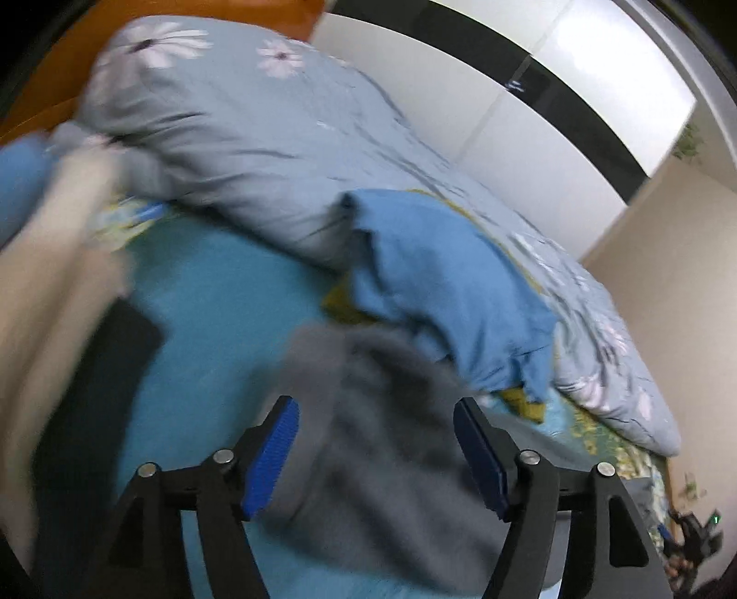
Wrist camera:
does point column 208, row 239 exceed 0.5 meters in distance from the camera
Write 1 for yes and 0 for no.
0

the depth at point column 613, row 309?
0.965 meters

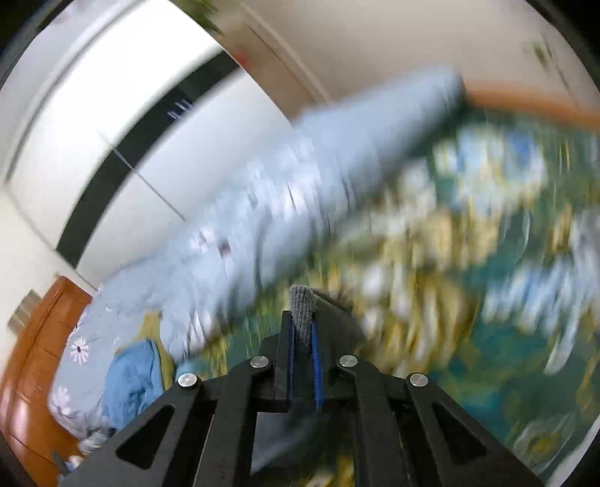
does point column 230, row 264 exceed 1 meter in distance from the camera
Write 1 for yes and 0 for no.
0

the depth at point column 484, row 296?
0.161 meters

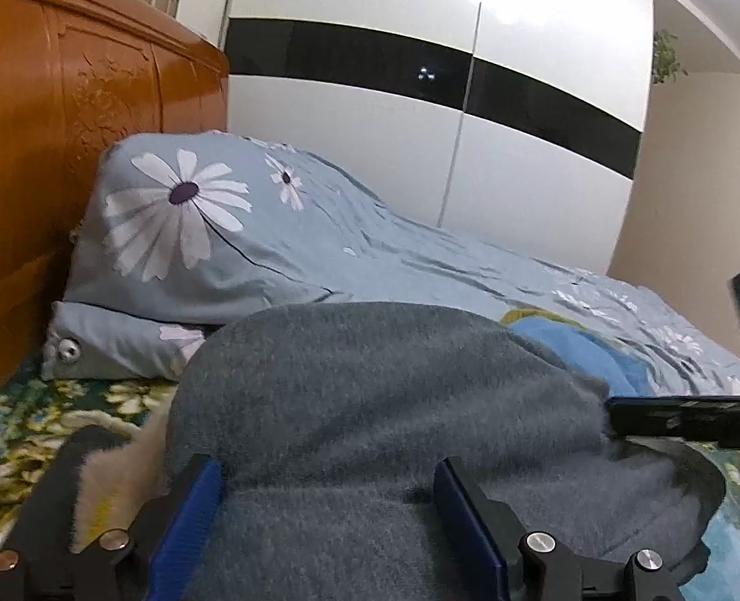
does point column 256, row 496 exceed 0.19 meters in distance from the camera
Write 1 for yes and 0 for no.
0

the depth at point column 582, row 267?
1.917 meters

